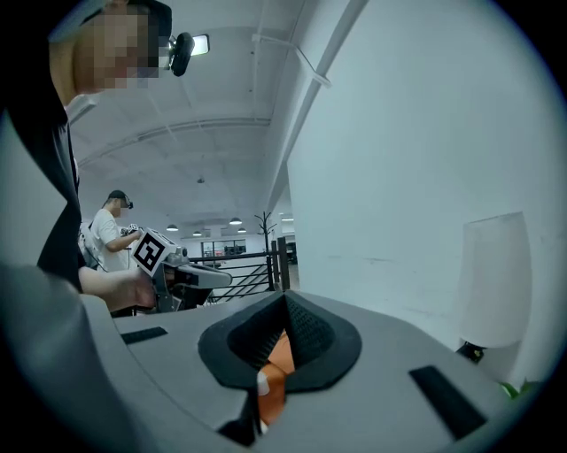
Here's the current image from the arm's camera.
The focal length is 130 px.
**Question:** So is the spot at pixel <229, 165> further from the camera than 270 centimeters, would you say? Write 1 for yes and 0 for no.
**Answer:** 1

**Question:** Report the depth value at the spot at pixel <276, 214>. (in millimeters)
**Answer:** Somewhere near 4431 millimeters.

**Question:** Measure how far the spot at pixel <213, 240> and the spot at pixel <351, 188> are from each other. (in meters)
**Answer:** Best guess: 5.225 meters.

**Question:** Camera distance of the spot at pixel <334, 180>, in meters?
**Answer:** Its depth is about 0.686 meters.

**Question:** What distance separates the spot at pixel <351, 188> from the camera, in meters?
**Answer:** Estimated at 0.563 meters.

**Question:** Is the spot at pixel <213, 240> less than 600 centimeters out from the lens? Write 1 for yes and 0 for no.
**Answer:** 1

